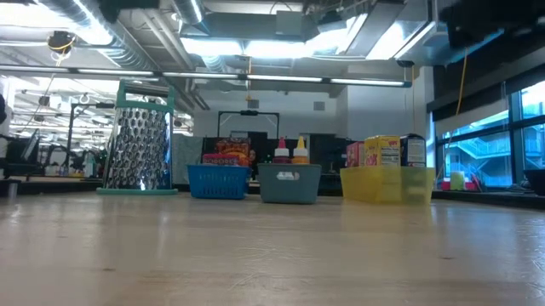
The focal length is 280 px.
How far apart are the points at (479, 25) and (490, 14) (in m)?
0.022
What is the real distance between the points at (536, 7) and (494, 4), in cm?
3.5
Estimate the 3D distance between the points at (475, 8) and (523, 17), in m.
0.044
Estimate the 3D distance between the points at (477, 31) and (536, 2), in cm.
5.6
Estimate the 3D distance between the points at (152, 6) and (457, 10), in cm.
42.8
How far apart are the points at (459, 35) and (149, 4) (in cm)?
46.9
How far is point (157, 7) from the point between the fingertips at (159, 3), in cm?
0.6
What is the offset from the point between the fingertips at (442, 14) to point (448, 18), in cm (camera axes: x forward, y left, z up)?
-0.4, -0.4, -0.7
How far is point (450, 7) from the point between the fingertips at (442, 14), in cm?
0.9
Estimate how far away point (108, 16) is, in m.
0.478
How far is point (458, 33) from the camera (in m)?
0.396
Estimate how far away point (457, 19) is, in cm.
30.4
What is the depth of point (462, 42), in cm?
37.9
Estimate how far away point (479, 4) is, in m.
0.294
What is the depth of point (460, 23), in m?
0.309
